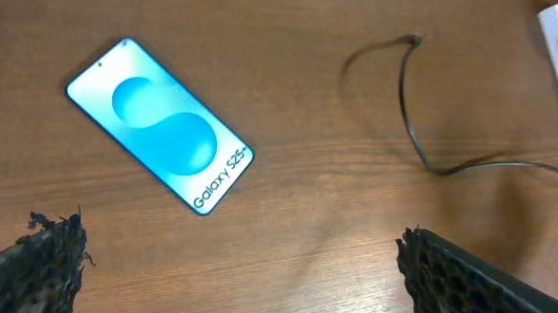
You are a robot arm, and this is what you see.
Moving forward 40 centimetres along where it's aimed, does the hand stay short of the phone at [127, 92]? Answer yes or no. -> No
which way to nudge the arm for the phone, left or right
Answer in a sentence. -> With the gripper as reference, the phone sits to the left.
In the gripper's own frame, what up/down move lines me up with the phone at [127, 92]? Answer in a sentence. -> The gripper's vertical error to the phone at [127, 92], expressed in its own frame, is 3.4 centimetres down.
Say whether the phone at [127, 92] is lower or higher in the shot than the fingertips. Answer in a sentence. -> The phone at [127, 92] is higher in the shot.
